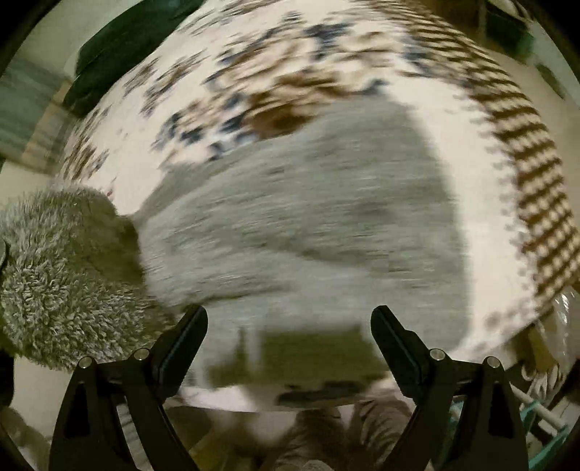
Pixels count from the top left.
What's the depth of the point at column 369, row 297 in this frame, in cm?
16.5
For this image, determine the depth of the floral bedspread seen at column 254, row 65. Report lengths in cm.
25.5
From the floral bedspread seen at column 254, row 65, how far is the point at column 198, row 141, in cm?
15.4
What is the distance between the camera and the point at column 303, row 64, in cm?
23.0
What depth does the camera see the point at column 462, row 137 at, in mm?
159
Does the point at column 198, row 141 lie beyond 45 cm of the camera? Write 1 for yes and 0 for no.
0
